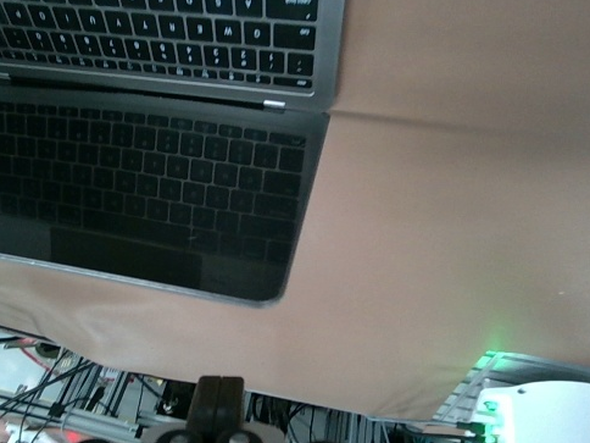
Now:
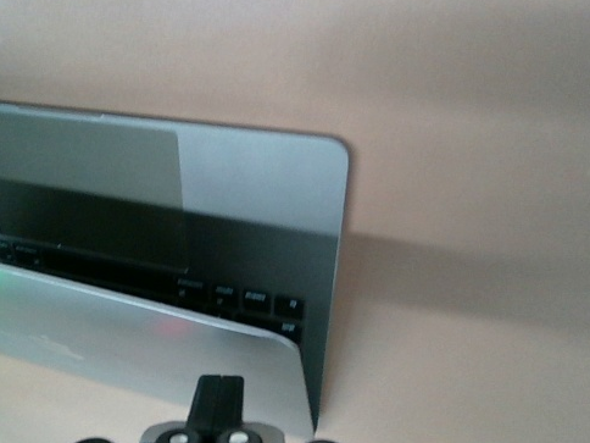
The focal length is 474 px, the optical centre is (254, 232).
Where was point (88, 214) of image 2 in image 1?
out of view
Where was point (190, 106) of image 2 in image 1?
out of view
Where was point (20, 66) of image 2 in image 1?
out of view
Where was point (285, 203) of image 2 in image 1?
out of view
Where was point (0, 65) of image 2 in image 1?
out of view
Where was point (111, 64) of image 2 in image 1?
out of view
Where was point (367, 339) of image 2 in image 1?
out of view
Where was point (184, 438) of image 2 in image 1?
on the gripper
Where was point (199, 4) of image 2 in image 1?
out of view
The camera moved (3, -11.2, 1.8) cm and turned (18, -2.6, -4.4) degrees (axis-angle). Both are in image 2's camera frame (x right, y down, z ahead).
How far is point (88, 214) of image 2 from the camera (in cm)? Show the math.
Match in image 1: out of view, so can't triangulate
Depth by eye ≈ 27.5 cm
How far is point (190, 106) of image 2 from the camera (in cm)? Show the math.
Match in image 1: out of view, so can't triangulate
Depth by eye ≈ 23.0 cm
